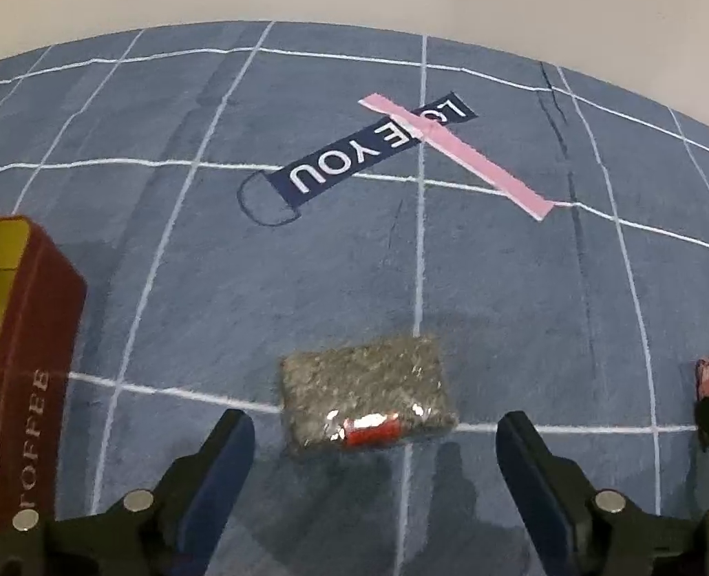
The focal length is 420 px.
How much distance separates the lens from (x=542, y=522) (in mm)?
74

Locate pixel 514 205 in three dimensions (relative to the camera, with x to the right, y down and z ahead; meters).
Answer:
(0.088, -0.046, 0.220)

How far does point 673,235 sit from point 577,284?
0.104 metres

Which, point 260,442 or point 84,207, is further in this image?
point 84,207

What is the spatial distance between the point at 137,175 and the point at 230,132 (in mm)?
61

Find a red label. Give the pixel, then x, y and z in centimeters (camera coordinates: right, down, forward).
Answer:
(374, 433), at (0.6, 4.9, 13.6)

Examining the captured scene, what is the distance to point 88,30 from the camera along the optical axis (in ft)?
0.995

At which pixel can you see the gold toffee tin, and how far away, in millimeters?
(38,320), 142 millimeters

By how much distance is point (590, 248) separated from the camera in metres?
0.210

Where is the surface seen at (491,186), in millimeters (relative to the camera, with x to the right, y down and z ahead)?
(77, -57, 225)

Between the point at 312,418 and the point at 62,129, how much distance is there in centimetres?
27.7

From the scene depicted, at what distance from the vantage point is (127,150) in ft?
0.749

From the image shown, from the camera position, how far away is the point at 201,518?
2.86 inches

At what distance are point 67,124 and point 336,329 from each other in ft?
0.838

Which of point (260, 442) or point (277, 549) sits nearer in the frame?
point (277, 549)

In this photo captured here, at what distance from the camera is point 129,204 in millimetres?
208

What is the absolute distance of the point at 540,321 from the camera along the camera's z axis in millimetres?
187

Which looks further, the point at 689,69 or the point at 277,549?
the point at 689,69

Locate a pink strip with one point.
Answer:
(475, 159)

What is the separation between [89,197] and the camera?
210mm
